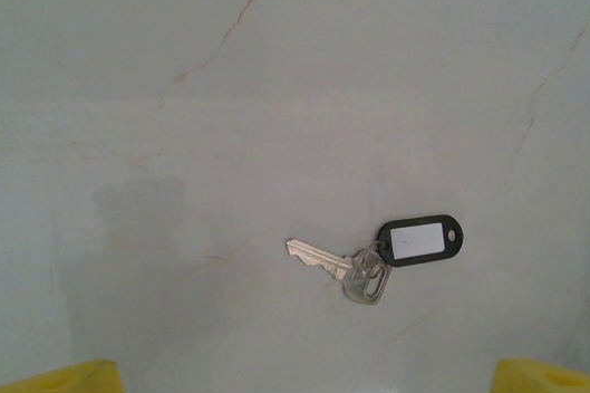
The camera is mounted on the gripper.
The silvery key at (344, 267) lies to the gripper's right.
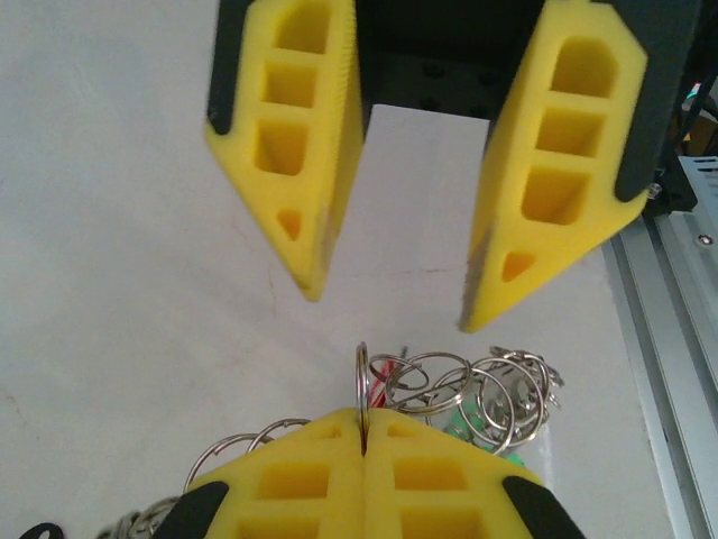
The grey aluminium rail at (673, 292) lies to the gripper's right.
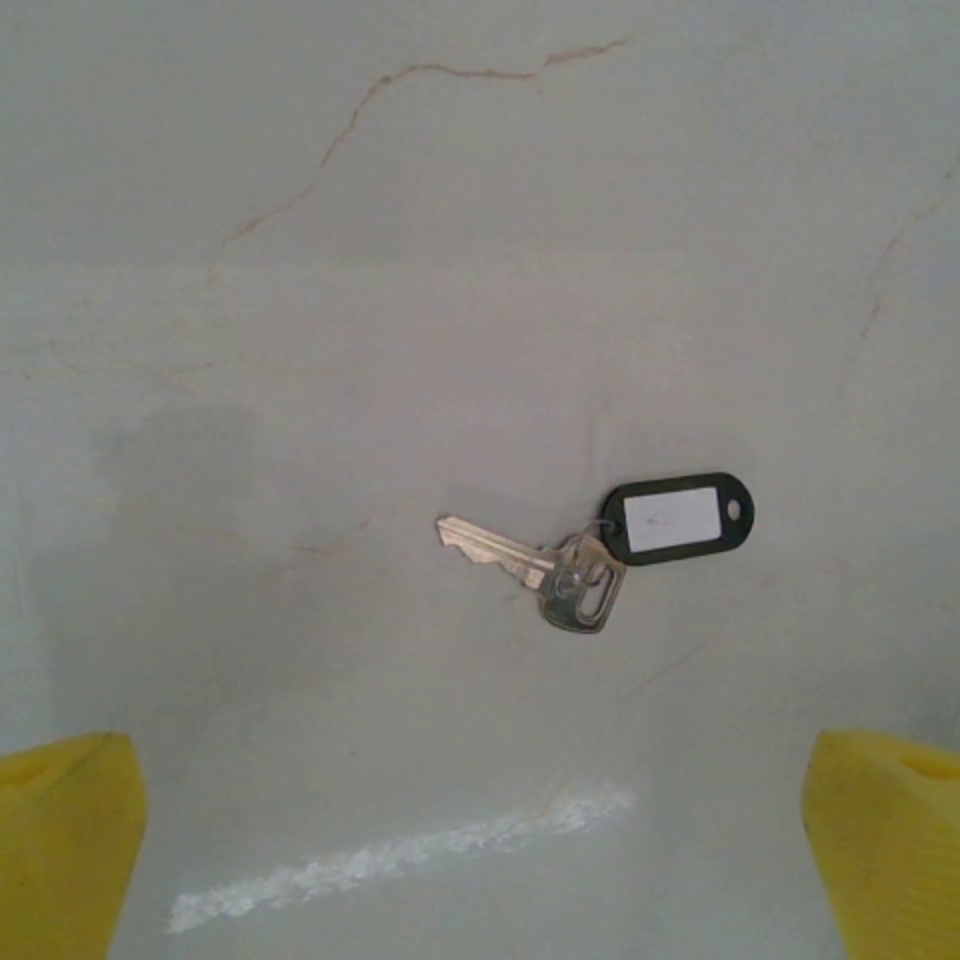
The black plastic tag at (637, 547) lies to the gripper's right.
